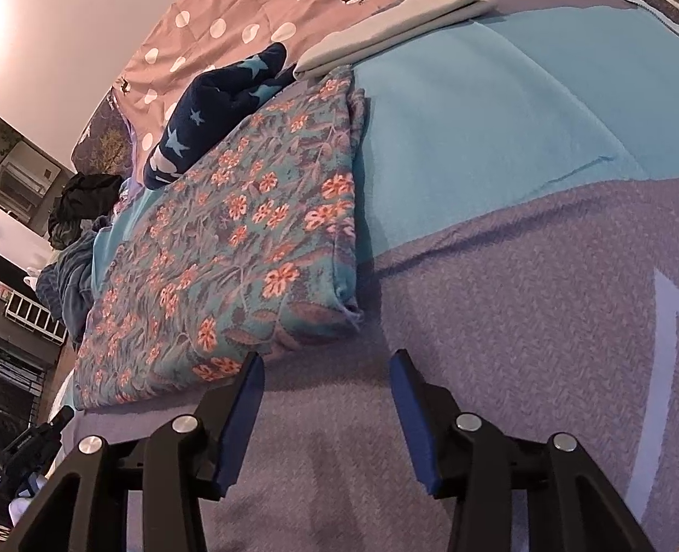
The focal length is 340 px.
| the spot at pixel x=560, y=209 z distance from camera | 11.5cm |
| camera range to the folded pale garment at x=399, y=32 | 26.3cm |
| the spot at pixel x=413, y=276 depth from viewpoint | 13.8cm |
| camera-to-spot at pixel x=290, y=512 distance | 11.0cm |
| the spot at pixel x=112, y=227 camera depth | 89.8cm |
